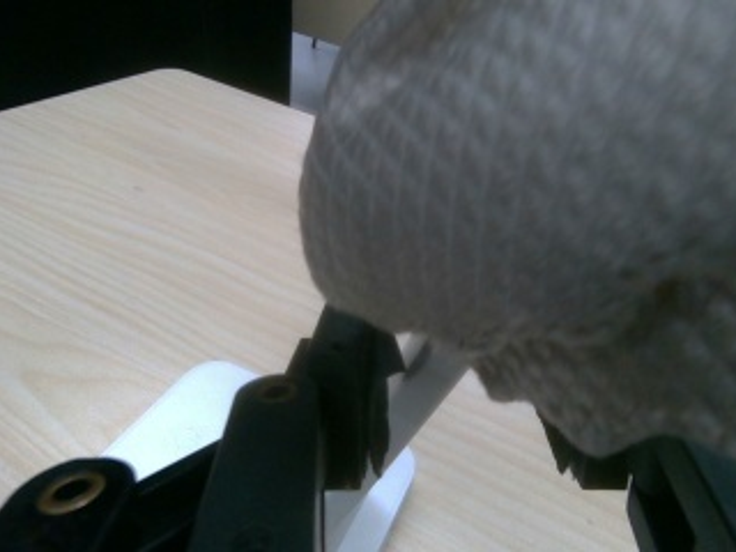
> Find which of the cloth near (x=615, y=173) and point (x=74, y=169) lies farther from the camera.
point (x=74, y=169)
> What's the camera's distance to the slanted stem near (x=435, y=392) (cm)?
11.6 centimeters
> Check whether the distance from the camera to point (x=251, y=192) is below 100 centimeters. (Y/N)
Y
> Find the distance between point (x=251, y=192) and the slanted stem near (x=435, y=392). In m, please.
0.325 meters
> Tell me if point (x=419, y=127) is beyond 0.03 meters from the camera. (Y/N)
Y
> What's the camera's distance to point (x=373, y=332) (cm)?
8.6 centimeters
